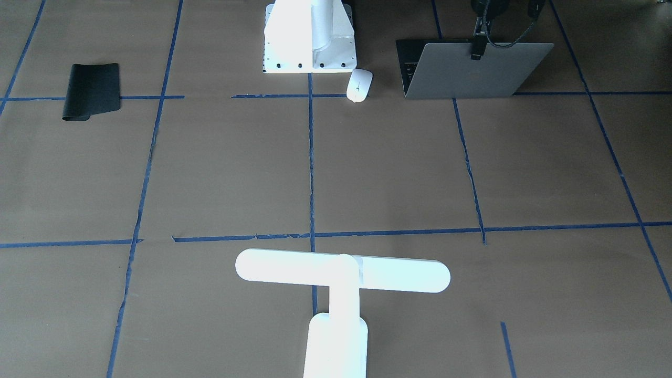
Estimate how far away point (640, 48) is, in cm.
113.1
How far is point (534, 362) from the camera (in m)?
0.747
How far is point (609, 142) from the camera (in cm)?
97.4
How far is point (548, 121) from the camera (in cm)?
101.0
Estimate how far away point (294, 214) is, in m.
0.852
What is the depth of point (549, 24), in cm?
115.4
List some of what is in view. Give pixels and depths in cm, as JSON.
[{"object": "white computer mouse", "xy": [359, 83], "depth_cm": 99.2}, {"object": "black mouse pad", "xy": [92, 88], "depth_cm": 97.8}, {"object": "white desk lamp", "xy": [336, 342], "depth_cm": 42.3}]
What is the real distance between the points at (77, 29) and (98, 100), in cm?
28.4
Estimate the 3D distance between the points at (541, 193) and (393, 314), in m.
0.486
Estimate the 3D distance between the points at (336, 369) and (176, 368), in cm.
46.0
